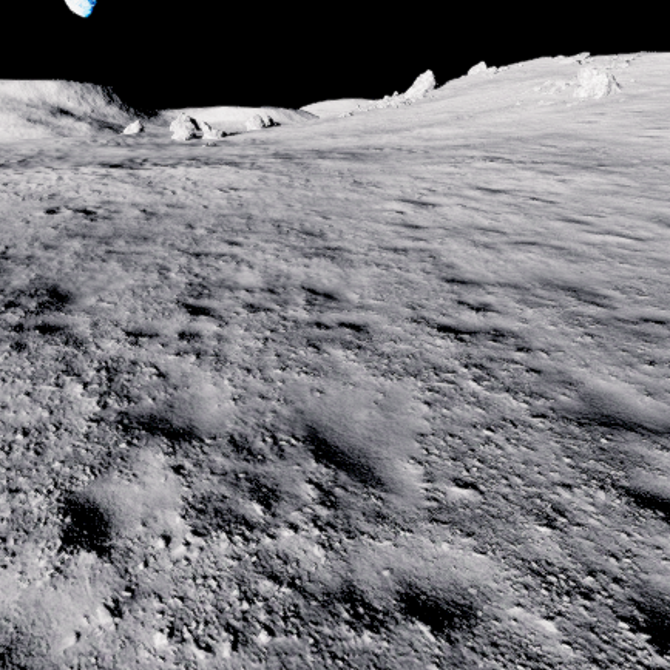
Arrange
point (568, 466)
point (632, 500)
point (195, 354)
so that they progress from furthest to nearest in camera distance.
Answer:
point (195, 354), point (568, 466), point (632, 500)

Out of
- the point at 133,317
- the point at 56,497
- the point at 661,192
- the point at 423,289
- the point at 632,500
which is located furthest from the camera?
the point at 661,192

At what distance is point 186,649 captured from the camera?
2.72 meters

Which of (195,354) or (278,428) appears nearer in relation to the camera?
(278,428)

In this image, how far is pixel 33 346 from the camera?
5.93m

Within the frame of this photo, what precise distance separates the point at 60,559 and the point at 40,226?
12153 millimetres

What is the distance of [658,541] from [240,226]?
10.9 metres

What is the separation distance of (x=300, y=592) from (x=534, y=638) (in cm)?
127

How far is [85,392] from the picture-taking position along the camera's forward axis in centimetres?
498

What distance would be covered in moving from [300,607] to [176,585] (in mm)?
744

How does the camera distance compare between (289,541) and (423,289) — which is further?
(423,289)

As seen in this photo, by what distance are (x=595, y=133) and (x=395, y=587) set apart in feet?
104

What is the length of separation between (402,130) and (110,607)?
43339 mm

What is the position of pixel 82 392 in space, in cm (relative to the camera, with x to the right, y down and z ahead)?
(-259, 57, 498)

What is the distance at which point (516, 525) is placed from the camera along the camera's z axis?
11.9 ft

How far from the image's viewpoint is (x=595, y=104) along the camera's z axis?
3722 centimetres

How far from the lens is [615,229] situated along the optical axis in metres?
11.7

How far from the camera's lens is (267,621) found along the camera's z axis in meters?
2.89

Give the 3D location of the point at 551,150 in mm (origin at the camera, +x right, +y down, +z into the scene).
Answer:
(10574, -9161, 24184)

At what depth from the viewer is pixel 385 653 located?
9.10ft

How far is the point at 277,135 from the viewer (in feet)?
174

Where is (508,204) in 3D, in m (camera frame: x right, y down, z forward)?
(4.96, -3.83, 14.30)

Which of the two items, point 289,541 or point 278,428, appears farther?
point 278,428
